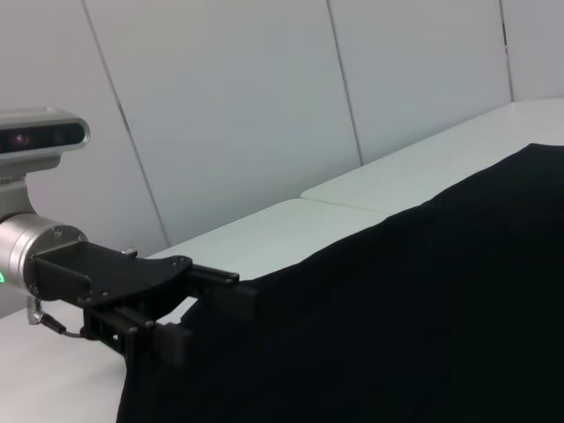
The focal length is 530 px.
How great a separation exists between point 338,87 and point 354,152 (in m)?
0.130

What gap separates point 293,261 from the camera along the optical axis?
2.077 ft

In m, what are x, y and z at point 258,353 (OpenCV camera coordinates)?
(-0.024, 0.114, 0.432)

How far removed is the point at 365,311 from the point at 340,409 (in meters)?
0.124

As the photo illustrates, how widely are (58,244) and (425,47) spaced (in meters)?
0.902

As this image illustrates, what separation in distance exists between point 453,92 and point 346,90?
10.56 inches

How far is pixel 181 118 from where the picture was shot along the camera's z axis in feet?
2.881

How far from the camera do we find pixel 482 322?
39.5 cm

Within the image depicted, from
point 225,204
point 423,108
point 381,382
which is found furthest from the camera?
point 423,108

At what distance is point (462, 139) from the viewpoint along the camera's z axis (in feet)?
3.234

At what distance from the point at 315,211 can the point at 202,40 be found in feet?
1.105

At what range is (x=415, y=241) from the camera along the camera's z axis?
575 mm

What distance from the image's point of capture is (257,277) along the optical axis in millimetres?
613

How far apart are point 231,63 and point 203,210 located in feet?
0.834

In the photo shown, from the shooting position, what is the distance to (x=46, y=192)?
803mm

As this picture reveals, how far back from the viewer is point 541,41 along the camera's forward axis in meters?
1.103

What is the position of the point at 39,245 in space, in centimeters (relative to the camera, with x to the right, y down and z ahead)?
(-16.9, 2.2, 36.7)

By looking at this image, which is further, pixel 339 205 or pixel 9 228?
pixel 339 205

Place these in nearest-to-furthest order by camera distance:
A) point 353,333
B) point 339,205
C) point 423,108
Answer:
point 353,333 < point 339,205 < point 423,108

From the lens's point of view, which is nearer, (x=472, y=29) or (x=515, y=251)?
(x=515, y=251)

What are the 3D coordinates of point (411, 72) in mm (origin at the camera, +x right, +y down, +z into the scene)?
(250, -282, 1079)

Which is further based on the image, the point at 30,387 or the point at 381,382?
the point at 30,387

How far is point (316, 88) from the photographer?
98.6 cm
